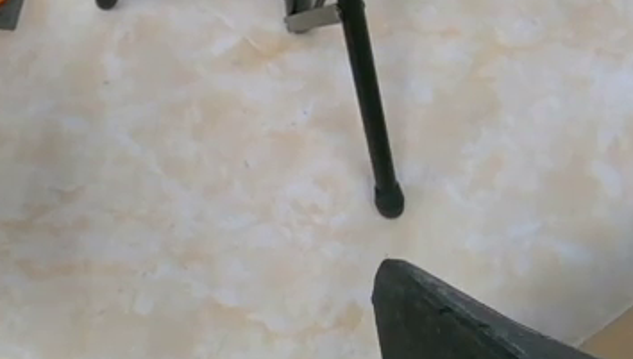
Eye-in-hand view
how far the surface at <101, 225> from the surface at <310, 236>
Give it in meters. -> 0.15 m.
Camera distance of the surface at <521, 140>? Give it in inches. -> 22 in.
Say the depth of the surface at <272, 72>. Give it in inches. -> 23 in.
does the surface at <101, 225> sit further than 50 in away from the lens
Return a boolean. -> False
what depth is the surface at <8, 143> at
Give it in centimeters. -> 56 cm.
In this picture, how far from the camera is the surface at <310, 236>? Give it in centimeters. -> 53 cm.
